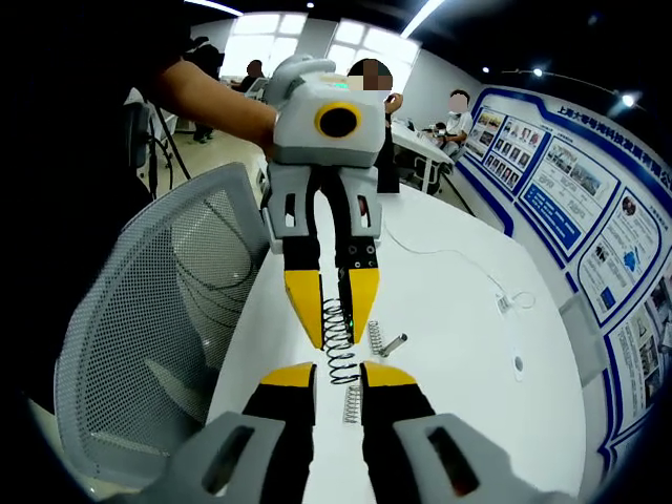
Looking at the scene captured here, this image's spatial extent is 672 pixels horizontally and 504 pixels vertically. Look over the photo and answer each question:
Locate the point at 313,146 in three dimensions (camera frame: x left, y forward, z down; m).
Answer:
(0.018, 0.134, -0.076)

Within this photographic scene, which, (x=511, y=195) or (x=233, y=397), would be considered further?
(x=511, y=195)

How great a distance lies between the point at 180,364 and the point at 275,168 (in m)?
0.273

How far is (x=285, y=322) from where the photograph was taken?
0.979 feet

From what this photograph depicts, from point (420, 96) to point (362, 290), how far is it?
4.837m

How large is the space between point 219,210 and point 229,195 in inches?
1.10

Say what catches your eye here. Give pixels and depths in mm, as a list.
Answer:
- bare pin (394, 343): 280 mm

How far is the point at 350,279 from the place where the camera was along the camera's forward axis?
0.469ft

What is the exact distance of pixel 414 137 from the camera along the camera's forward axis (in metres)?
2.167

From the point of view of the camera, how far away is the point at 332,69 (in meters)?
0.123

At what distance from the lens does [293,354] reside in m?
0.269

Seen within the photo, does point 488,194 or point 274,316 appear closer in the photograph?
point 274,316

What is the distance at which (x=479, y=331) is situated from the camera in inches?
15.55

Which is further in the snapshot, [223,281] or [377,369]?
[223,281]

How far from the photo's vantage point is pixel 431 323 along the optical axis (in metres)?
0.374

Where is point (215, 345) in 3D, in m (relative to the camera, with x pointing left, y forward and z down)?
(0.192, 0.286, 0.133)

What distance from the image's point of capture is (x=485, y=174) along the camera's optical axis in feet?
9.270

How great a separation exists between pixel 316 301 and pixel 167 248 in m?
0.213
